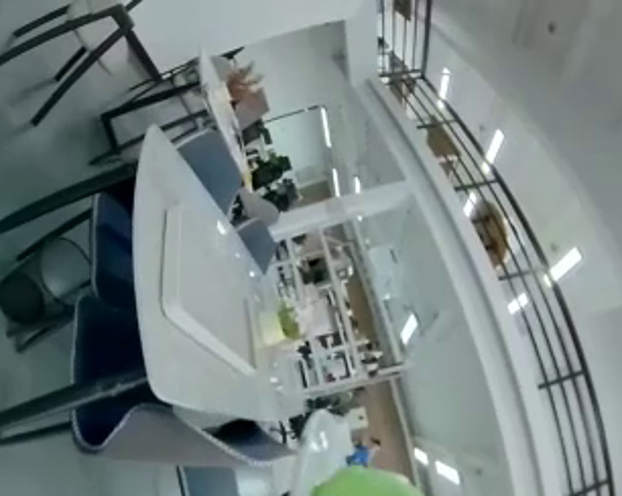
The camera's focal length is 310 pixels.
[request] distance from camera to point (x=230, y=379) in cm?
[reply] 63.3
[request] Tell me: point (x=442, y=155) or point (x=480, y=318), which is nearer the camera?
[reply] point (x=480, y=318)
[request] how far point (x=230, y=379) from point (x=76, y=196)
Measure in cm.
[reply] 64.8
